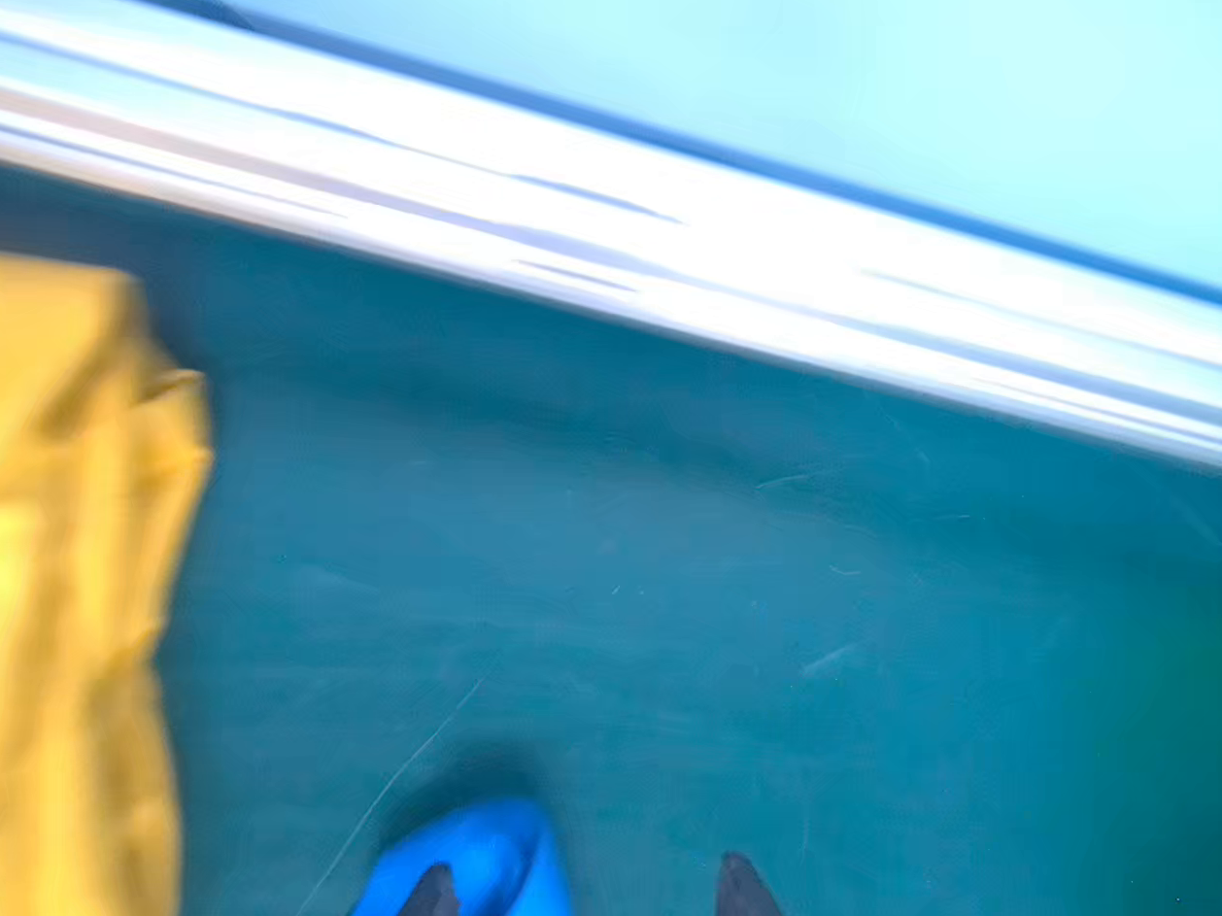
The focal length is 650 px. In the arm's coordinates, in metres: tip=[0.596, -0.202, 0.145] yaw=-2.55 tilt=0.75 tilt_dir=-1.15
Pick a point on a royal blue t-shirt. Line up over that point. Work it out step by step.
Royal blue t-shirt: pixel (503, 840)
Where the gripper would land: (522, 741)
Gap right in the picture ≈ -0.005 m
Gap up in the picture ≈ -0.027 m
Picture right, in the arm's axes = (cos(yaw), sin(yaw)) = (cos(-2.55), sin(-2.55)) = (-0.830, -0.558)
Picture up, in the arm's axes = (-sin(yaw), cos(yaw)) = (0.558, -0.830)
Move = gap right · picture right + gap up · picture up = -0.005 · (-0.830, -0.558) + (-0.027) · (0.558, -0.830) = (-0.011, 0.025) m
Goal = tip + move = (0.596, -0.202) + (-0.011, 0.025) = (0.585, -0.177) m
Distance to move = √((-0.011)² + 0.025²) = 0.027 m
Lined up to begin with (within 0.02 m)? 0.027 ≥ 0.02, so no
